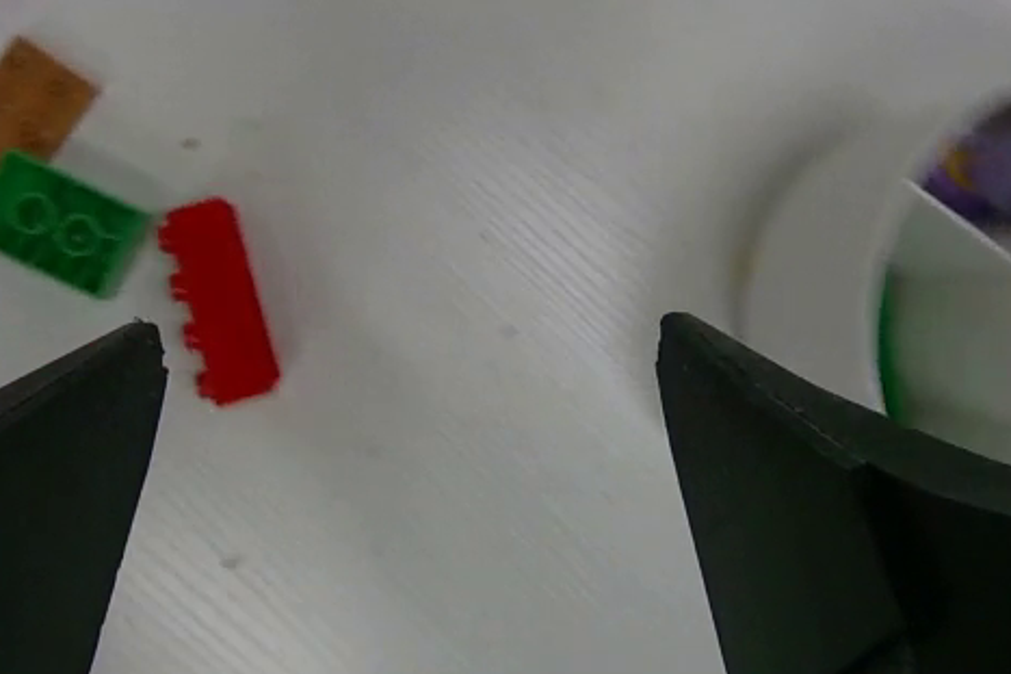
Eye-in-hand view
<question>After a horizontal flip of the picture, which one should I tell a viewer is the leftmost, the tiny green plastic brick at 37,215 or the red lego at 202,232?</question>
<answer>the red lego</answer>
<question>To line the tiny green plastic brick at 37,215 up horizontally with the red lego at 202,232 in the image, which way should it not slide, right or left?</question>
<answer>left</answer>
